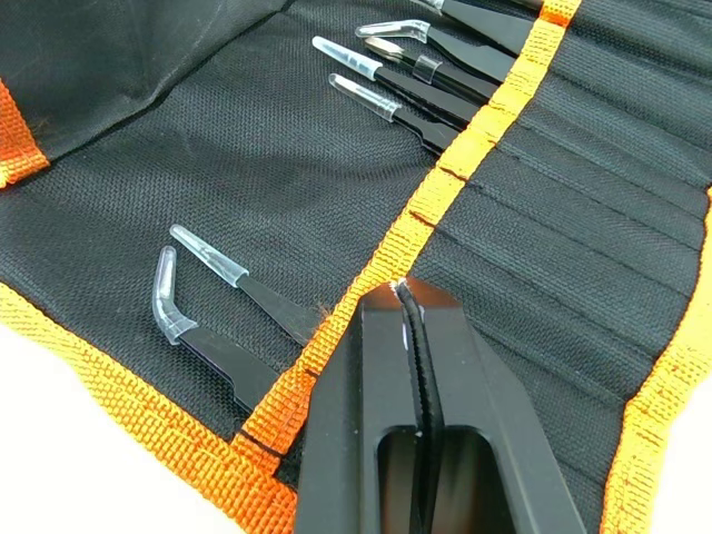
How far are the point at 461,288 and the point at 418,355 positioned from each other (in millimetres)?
41

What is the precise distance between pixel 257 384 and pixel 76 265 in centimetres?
5.5

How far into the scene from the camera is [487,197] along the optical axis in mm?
116

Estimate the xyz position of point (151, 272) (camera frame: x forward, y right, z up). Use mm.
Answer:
(107, -50, -2)

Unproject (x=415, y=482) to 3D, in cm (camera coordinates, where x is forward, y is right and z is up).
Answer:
(6.1, 0.8, -3.0)

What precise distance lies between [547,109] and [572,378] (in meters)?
0.083

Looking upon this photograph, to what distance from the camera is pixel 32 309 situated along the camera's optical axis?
9.9 centimetres

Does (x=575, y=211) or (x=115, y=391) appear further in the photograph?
(x=575, y=211)

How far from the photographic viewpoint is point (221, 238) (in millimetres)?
112

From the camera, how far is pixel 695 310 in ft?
0.348

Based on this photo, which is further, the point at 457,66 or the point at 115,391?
the point at 457,66

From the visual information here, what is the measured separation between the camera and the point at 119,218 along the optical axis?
0.372 feet

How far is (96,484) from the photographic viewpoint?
0.085 meters

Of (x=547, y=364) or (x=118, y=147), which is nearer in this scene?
(x=547, y=364)

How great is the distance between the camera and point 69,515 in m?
0.083

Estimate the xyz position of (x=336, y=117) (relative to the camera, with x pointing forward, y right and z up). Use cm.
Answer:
(13.1, -0.6, 4.4)

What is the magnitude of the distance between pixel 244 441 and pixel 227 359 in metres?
0.018

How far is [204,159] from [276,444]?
0.264 ft

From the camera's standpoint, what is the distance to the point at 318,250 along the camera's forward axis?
0.369 ft

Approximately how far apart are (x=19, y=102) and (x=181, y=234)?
5.4cm

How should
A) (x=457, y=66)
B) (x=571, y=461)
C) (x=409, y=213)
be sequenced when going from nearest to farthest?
(x=571, y=461) < (x=409, y=213) < (x=457, y=66)

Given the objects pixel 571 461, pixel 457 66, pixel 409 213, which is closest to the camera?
pixel 571 461

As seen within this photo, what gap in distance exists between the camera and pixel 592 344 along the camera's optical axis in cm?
9.7
